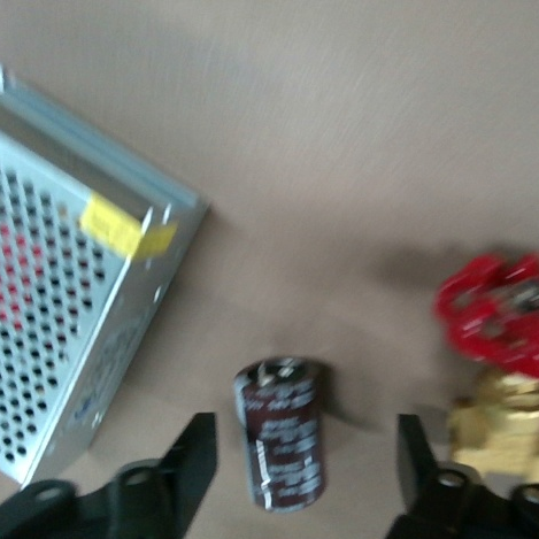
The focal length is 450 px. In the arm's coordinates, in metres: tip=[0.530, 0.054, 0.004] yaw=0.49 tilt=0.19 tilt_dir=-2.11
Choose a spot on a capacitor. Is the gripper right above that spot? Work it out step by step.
Capacitor: pixel (280, 449)
Going straight down, the gripper lands at: (305, 449)
Offset right in the picture ~ -0.005 m
Offset up in the picture ~ 0.008 m
Picture right, in the arm's axes = (cos(yaw), sin(yaw)) = (cos(0.49), sin(0.49)) = (0.882, 0.471)
Picture up, in the arm's axes = (-sin(yaw), cos(yaw)) = (-0.471, 0.882)
Move = offset right * picture right + offset up * picture up = -0.005 * (0.882, 0.471) + 0.008 * (-0.471, 0.882) = (-0.008, 0.005) m
New position = tip + move = (0.530, 0.054) + (-0.008, 0.005) = (0.522, 0.059) m
Length of the move = sqrt((-0.008)**2 + 0.005**2) = 0.009 m
Lined up (within 0.02 m)? 0.009 < 0.02, so yes
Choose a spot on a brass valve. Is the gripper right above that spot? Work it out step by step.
Brass valve: pixel (514, 431)
Going straight down, the gripper lands at: (305, 449)
Offset right in the picture ~ 0.069 m
Offset up in the picture ~ 0.020 m
Picture right, in the arm's axes = (cos(yaw), sin(yaw)) = (cos(0.49), sin(0.49)) = (0.882, 0.471)
Picture up, in the arm's axes = (-sin(yaw), cos(yaw)) = (-0.471, 0.882)
Move = offset right * picture right + offset up * picture up = 0.069 * (0.882, 0.471) + 0.020 * (-0.471, 0.882) = (0.051, 0.050) m
New position = tip + move = (0.530, 0.054) + (0.051, 0.050) = (0.581, 0.104) m
Length of the move = sqrt(0.051**2 + 0.050**2) = 0.071 m
Lined up (within 0.02 m)? 0.071 >= 0.02, so no
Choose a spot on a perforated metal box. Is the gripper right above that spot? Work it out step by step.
Perforated metal box: pixel (43, 323)
Going straight down, the gripper lands at: (305, 449)
Offset right in the picture ~ -0.078 m
Offset up in the picture ~ 0.053 m
Picture right, in the arm's axes = (cos(yaw), sin(yaw)) = (cos(0.49), sin(0.49)) = (0.882, 0.471)
Picture up, in the arm's axes = (-sin(yaw), cos(yaw)) = (-0.471, 0.882)
Move = offset right * picture right + offset up * picture up = -0.078 * (0.882, 0.471) + 0.053 * (-0.471, 0.882) = (-0.094, 0.010) m
New position = tip + move = (0.530, 0.054) + (-0.094, 0.010) = (0.436, 0.064) m
Length of the move = sqrt((-0.094)**2 + 0.010**2) = 0.095 m
Lined up (within 0.02 m)? 0.095 >= 0.02, so no
